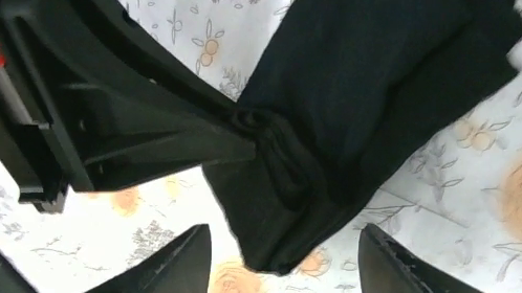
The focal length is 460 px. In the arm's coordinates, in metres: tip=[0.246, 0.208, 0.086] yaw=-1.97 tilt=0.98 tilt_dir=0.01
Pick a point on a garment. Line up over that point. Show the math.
Garment: at (384, 61)
Where the gripper would land: (353, 216)
Error right in the picture: about 0.011 m
Error up in the picture: about 0.069 m
Picture right, in the arm's axes = (cos(yaw), sin(yaw)) = (cos(-1.97), sin(-1.97)) = (-0.389, -0.921)
Picture up, in the arm's axes = (-sin(yaw), cos(yaw)) = (0.921, -0.389)
Move = error right * picture right + error up * picture up = 0.011 * (-0.389, -0.921) + 0.069 * (0.921, -0.389) = (0.059, -0.037) m
Goal = tip + move = (0.246, 0.208) + (0.059, -0.037) = (0.305, 0.171) m
Length of the move = sqrt(0.059^2 + (-0.037)^2) = 0.070 m
Lined up before moving (within 0.02 m)? 0.070 >= 0.02, so no
